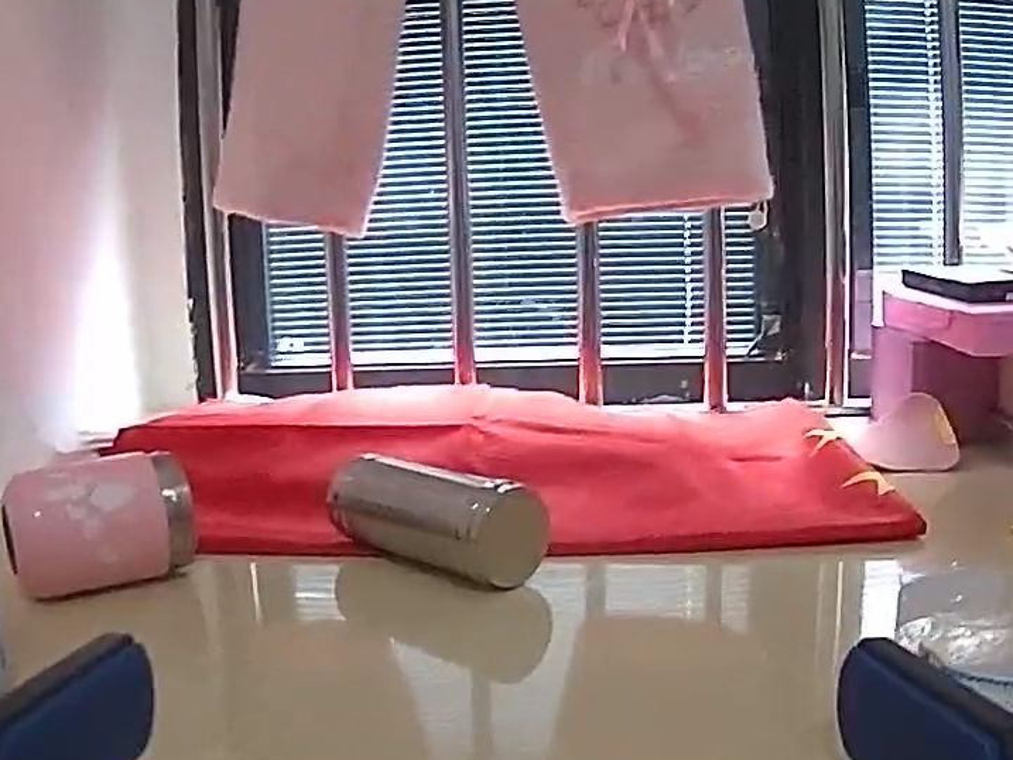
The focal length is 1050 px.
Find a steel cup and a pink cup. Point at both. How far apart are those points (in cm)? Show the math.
Steel cup: pixel (441, 519), depth ≈ 64.0 cm
Pink cup: pixel (98, 523), depth ≈ 61.0 cm
Gap across the image ≈ 21.1 cm
Depth gap = 64.0 - 61.0 = 3.0 cm
Total distance = √(gap across the image² + depth gap²) = √(21.1² + 3.0²) = 21.3 cm
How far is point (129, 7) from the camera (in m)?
1.141
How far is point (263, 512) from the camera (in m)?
0.789
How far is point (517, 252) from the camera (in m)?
1.124
